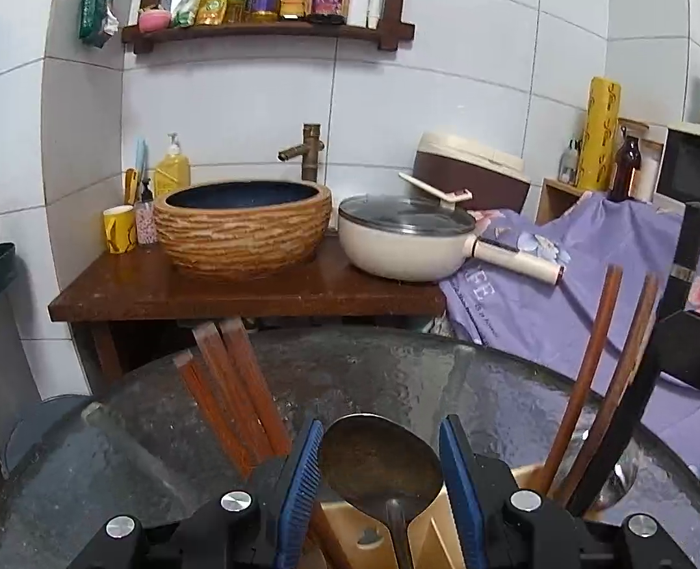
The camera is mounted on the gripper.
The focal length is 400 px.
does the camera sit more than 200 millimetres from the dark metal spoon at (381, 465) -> no
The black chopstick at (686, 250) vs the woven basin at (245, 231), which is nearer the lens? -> black chopstick
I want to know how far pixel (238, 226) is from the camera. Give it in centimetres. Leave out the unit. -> 67.1
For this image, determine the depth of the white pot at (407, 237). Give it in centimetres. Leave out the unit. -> 70.2
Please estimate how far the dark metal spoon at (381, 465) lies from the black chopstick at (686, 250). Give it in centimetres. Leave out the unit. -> 12.1
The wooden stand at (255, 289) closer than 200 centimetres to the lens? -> yes
